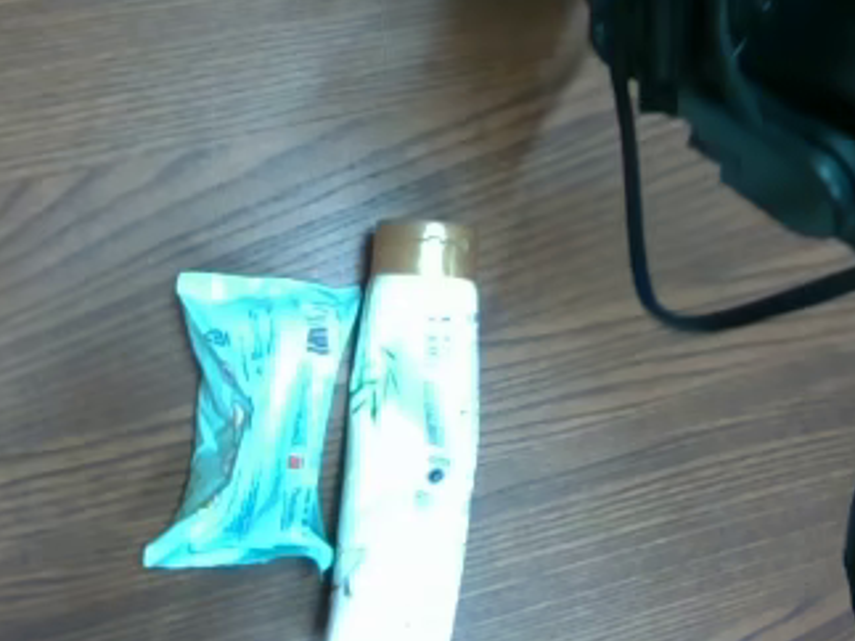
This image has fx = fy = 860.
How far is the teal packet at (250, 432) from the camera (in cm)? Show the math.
Actual size ≈ 12.0 cm
Edge pixels: (237, 561), (267, 279)
Apparent size = √((267 - 237)² + (561 - 279)²) = 284 px
Depth = focal length × actual size / apparent size = 860 × 12.0 / 284 = 36.3 cm
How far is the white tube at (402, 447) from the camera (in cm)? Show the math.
Actual size ≈ 5.5 cm
Edge pixels: (348, 442), (474, 455)
Apparent size = √((474 - 348)² + (455 - 442)²) = 127 px
Depth = focal length × actual size / apparent size = 860 × 5.5 / 127 = 37.2 cm
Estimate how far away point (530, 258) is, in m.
0.435
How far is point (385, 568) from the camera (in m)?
0.355
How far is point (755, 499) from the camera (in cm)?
42.8
